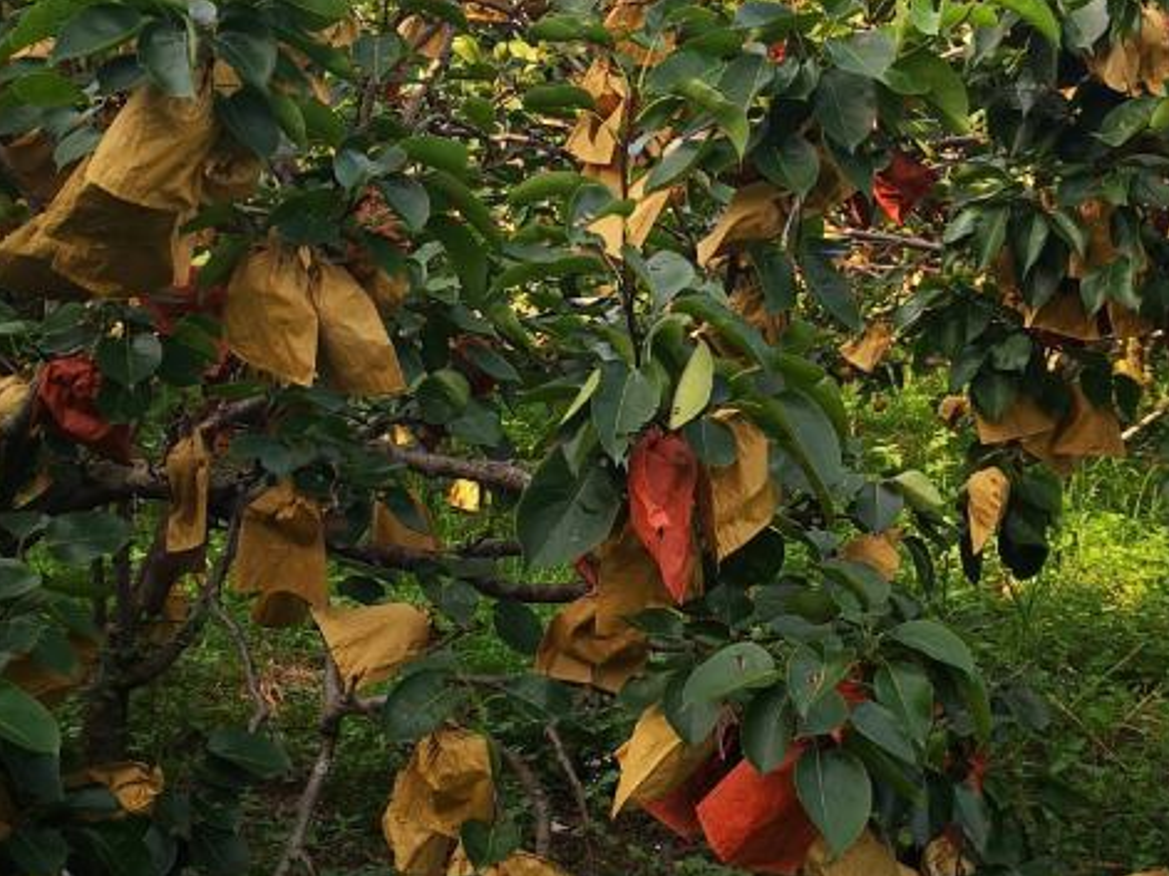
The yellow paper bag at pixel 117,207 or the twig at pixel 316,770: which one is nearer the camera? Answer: the yellow paper bag
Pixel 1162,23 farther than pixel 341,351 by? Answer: approximately 1.4 feet
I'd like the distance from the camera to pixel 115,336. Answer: approximately 6.0 feet
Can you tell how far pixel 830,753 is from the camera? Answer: approximately 4.9 feet
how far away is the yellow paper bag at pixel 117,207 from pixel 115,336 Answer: approximately 1.2 feet
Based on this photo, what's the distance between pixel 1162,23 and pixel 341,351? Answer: approximately 2.9 feet
